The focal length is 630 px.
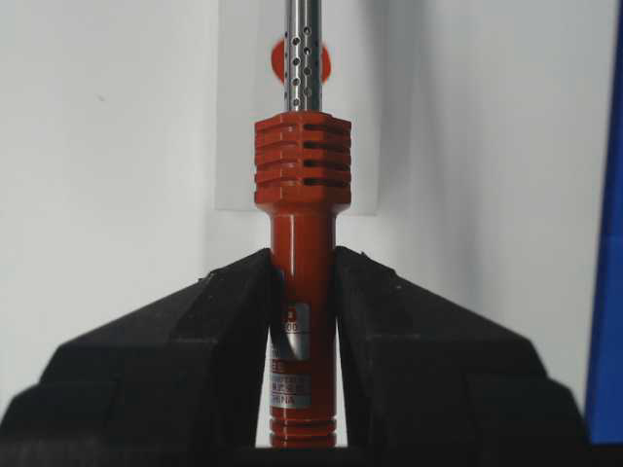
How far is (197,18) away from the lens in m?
0.225

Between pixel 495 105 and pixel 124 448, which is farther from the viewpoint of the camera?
pixel 495 105

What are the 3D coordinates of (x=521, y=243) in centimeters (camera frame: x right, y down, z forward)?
(8.0, 0.0, 23.7)

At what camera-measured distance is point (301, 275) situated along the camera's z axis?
0.150 metres

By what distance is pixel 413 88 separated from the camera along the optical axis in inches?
9.06

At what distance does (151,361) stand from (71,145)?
0.557 feet

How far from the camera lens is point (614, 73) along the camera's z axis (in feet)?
0.772

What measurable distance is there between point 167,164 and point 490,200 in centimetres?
11.9

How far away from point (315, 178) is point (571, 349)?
0.480 feet

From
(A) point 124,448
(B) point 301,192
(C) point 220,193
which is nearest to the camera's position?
(A) point 124,448

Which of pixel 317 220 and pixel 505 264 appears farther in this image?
pixel 505 264

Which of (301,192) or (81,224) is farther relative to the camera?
(81,224)

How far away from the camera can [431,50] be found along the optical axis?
229 mm

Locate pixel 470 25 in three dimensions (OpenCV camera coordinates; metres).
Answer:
(0.059, -0.078, 0.229)

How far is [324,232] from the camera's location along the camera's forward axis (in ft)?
0.502

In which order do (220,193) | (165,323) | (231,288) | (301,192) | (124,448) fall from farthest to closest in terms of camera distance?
(220,193) > (301,192) > (231,288) > (165,323) > (124,448)

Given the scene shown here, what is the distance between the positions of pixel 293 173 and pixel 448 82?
0.349ft

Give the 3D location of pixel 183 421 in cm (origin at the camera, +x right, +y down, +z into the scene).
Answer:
(-1.4, 2.0, 7.0)

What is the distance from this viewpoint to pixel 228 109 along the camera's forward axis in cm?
22.2

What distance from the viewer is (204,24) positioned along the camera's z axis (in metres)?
0.225

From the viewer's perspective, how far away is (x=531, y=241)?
0.237 meters

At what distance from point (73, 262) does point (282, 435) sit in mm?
123

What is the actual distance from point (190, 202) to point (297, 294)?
95 mm
